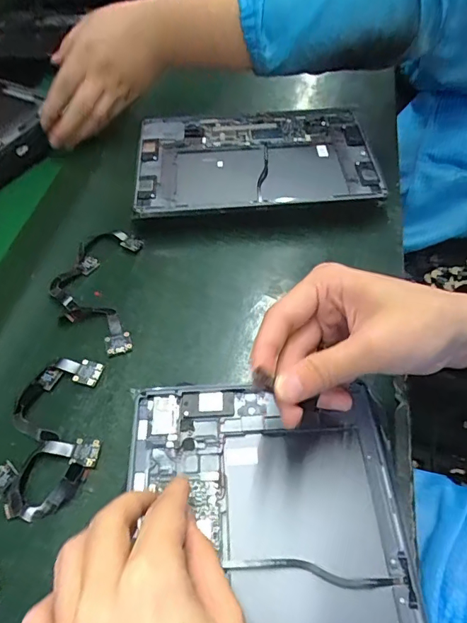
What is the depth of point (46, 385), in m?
0.36
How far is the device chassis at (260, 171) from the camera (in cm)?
50.6
